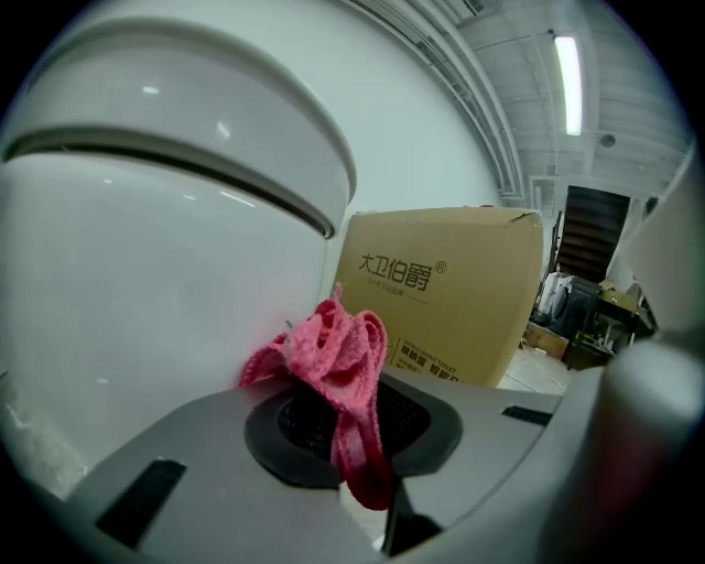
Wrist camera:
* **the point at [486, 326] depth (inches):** 12.3
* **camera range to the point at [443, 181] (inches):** 48.3
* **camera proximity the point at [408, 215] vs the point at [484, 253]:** point at [484, 253]
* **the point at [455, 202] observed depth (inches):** 55.4
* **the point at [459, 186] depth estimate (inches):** 55.2
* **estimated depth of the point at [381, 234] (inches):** 24.7
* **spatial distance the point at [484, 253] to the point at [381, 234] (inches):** 14.7
